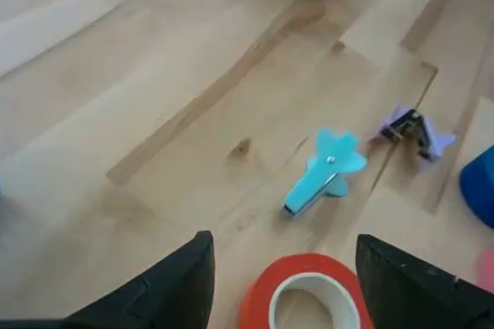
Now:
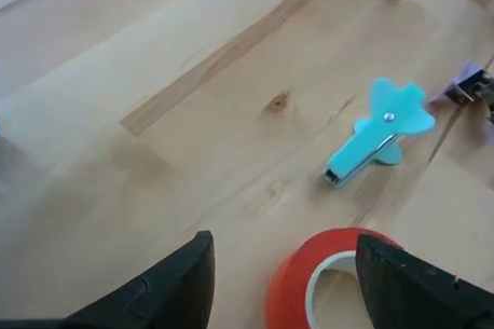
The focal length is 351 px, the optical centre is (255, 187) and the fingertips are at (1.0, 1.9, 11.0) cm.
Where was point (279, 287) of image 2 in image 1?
[246, 306]
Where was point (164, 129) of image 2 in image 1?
[145, 178]
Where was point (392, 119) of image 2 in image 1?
[333, 161]
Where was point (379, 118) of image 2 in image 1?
[323, 160]
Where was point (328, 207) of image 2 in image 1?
[287, 236]
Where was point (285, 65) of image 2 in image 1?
[246, 114]
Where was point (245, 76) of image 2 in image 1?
[212, 126]
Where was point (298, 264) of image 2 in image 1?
[262, 286]
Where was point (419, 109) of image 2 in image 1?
[353, 153]
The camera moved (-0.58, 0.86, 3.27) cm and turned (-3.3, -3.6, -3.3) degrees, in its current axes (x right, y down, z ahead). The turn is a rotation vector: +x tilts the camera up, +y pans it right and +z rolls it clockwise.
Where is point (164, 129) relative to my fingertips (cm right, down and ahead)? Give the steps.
Same point in image 1: (145, 178)
Lens distortion: small
With the camera's turn undone = (145, 178) rotated by (3.3, 3.6, 3.3) degrees = (170, 152)
Disparity in y = 152 − 129 = 23 px
Pixels from centre = 152 − 187 = -35 px
Depth = (focal length × move down − pixels from centre × move ahead) / disparity = (351 × 0.86 − (-35) × 3.27) / 23 = (301.86 − (-114.45)) / 23 = 416.31 / 23 = 18.1 cm
Right of the camera = (x − centre x) × depth / focal length = (164 − 255) × 18.1 / 351 = -4.7 cm
Down from the camera = (y − centre y) × depth / focal length = (129 − 187) × 18.1 / 351 = -3.0 cm
Offset = (right, down, depth) − fingertips = (-4.7, -3.0, 18.1) − (1.0, 1.9, 11.0) = (-5.7, -4.9, 7.1) cm
If I closed now, would that point be between the fingertips? no
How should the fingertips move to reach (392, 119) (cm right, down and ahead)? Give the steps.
Same point in image 1: (333, 161)
Lens distortion: small
With the camera's turn undone = (333, 161) rotated by (3.3, 3.6, 3.3) degrees = (359, 145)
Disparity in x = 359 − 392 = -33 px
Pixels from centre = 359 − 255 = 104 px
Depth = (focal length × move right − pixels from centre × move ahead) / disparity = (351 × (-0.58) − 104 × 3.27) / (-33) = (-203.58 − 340.08) / (-33) = -543.66 / (-33) = 16.5 cm
Right of the camera = (x − centre x) × depth / focal length = (392 − 255) × 16.5 / 351 = 6.4 cm
Down from the camera = (y − centre y) × depth / focal length = (119 − 187) × 16.5 / 351 = -3.2 cm
Offset = (right, down, depth) − fingertips = (6.4, -3.2, 16.5) − (1.0, 1.9, 11.0) = (5.4, -5.1, 5.5) cm
If I closed now, would that point be between the fingertips? no
